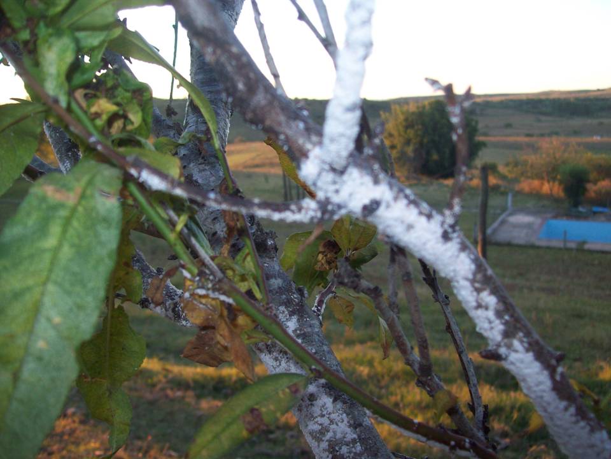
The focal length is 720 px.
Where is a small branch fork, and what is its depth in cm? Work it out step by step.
Location: (405, 345)
Edge pixels: (340, 259), (482, 442)
Size in the image = sqrt((482 - 340)^2 + (442 - 259)^2) = 232 px
Real size: about 24.1 cm
Distance from the camera = focal length * real size / size in the image = 720 * 24.1 / 232 = 74.8 cm
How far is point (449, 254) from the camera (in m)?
0.649
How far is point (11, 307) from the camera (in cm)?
59.4
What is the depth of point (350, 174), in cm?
63.5
